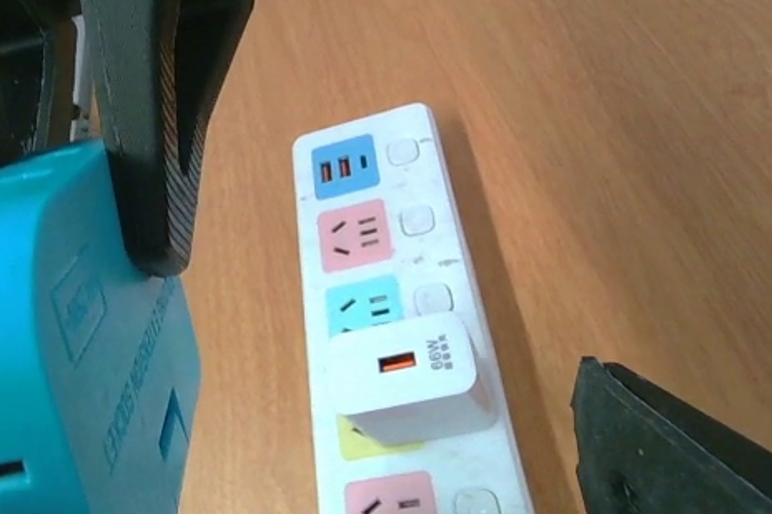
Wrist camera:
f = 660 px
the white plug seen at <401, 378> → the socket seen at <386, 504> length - 0.063 m
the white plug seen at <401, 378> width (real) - 0.049 m
